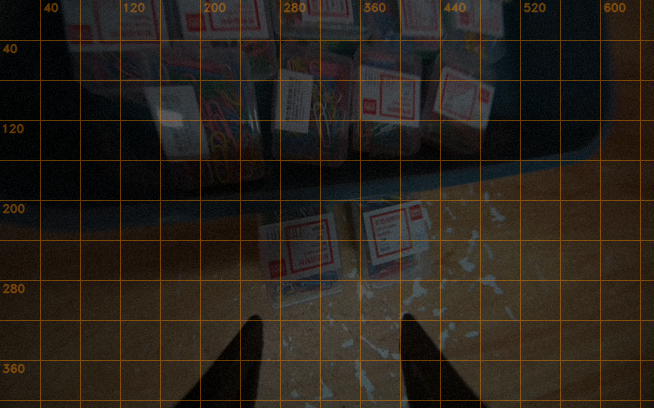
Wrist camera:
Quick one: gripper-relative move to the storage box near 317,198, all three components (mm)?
Left: 6 millimeters, then up: 41 millimeters, then forward: 30 millimeters
